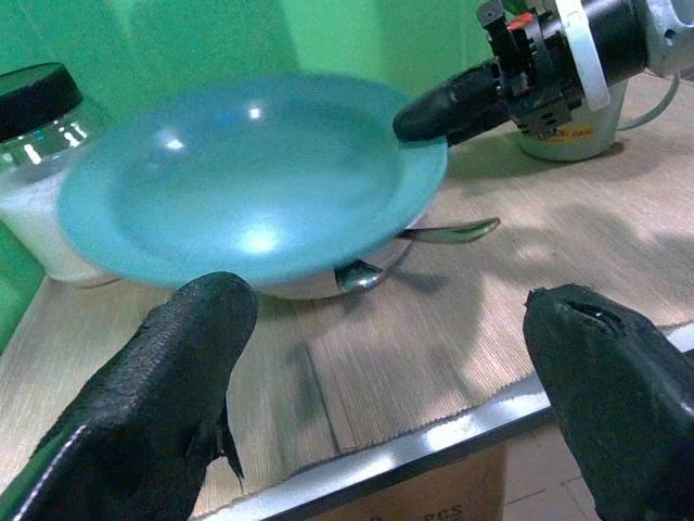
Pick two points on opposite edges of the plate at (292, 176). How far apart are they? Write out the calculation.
Actual span ≈ 21.0 cm
Edge pixels: (58, 219), (446, 148)
Apparent span = √((446 - 58)² + (219 - 148)²) = 394 px
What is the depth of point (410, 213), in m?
0.22
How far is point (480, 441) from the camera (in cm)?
21.4
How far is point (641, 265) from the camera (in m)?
0.26
